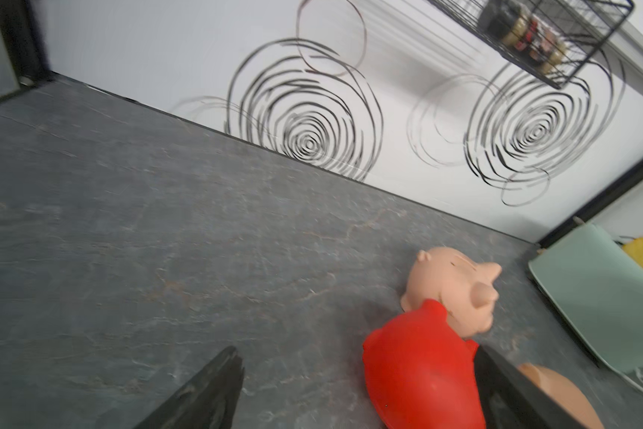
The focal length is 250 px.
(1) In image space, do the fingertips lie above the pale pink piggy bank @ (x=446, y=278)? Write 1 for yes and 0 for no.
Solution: 0
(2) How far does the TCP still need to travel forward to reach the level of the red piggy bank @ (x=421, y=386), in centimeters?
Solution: 6.0 centimeters
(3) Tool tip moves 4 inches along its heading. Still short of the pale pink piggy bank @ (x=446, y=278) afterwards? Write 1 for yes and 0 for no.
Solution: 1
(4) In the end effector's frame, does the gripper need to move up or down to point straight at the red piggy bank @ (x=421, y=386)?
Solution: Down
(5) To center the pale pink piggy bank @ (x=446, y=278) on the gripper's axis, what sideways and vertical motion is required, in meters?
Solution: Right: 0.114 meters, then down: 0.130 meters
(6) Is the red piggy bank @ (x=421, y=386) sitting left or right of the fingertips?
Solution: Right
